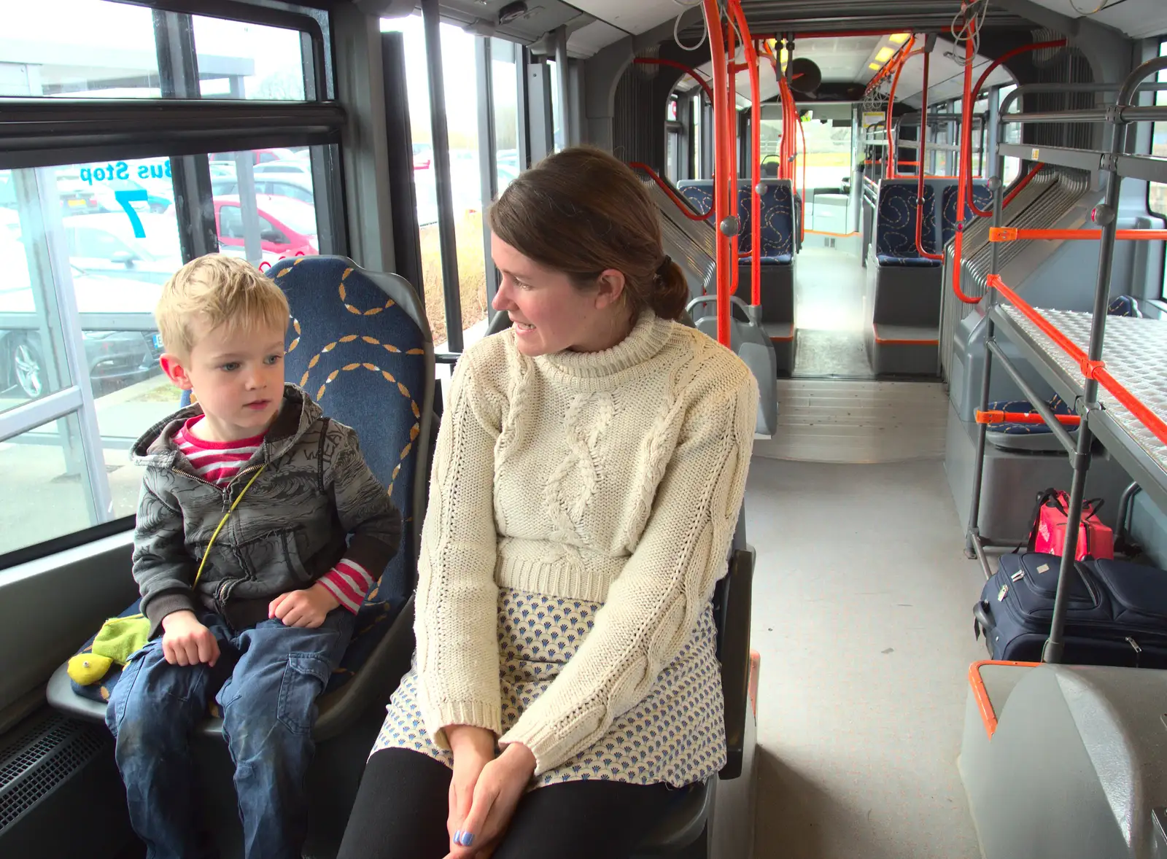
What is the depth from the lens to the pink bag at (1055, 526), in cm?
333.2
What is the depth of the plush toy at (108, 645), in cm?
178.2
